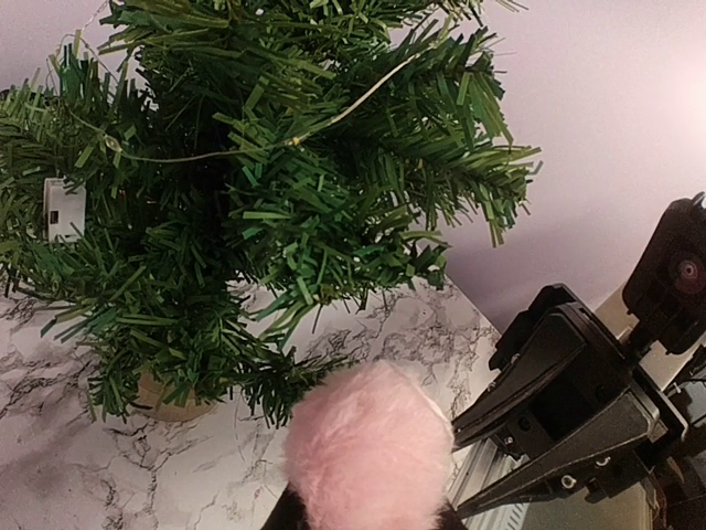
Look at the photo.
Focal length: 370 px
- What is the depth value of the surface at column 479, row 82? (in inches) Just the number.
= 3.6
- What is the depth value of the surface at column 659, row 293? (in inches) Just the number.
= 3.9
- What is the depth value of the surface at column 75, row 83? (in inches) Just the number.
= 2.9
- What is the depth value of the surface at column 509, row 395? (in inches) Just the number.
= 4.7
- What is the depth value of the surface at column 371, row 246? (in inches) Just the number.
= 4.0
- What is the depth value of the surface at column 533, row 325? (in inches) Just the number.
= 6.6
